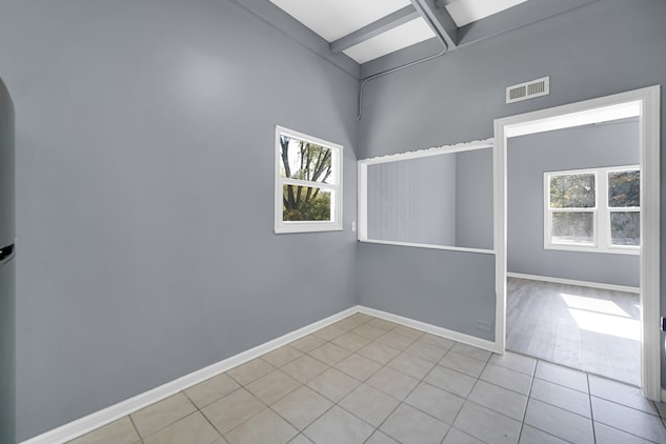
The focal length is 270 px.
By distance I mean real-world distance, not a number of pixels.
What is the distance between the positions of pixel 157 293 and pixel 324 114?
240cm

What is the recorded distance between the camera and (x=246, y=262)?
7.84 feet

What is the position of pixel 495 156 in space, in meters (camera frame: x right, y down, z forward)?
(1.53, -0.62, 2.56)

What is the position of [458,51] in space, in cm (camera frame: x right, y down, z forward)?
(129, -176, 280)

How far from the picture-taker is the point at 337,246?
3307 mm

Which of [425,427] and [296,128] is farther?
[296,128]

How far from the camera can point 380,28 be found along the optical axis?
2.70 metres

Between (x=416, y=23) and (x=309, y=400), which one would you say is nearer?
(x=309, y=400)

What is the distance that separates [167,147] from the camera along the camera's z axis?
192cm

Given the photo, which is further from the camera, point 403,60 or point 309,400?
point 403,60

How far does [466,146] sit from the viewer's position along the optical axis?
2767 millimetres

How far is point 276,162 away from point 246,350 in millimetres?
1725

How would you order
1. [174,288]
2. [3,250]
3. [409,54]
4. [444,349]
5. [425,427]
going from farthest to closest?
1. [409,54]
2. [444,349]
3. [174,288]
4. [425,427]
5. [3,250]

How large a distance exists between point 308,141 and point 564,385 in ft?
10.1

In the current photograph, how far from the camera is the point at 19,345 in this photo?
143cm

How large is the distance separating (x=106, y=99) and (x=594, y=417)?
12.0ft

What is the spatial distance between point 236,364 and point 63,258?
4.76 ft

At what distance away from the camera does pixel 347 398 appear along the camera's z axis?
1.93 metres

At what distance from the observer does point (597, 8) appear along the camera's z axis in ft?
6.87

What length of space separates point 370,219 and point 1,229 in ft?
11.1

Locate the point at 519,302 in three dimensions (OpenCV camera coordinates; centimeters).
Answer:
(277, 120, 405)

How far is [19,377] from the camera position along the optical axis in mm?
1427

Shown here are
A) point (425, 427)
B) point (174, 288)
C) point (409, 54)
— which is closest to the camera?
point (425, 427)
